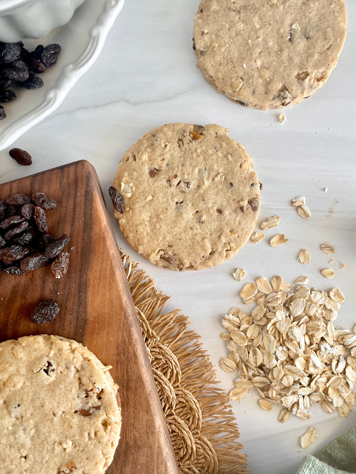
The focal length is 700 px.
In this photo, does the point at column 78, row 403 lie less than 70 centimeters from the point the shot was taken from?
yes
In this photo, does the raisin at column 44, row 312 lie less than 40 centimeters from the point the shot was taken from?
yes
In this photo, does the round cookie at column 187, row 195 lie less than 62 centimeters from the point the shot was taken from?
yes
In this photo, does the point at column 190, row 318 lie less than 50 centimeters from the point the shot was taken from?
yes
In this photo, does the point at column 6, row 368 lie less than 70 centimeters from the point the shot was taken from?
yes
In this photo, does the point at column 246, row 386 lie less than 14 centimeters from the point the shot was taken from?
no
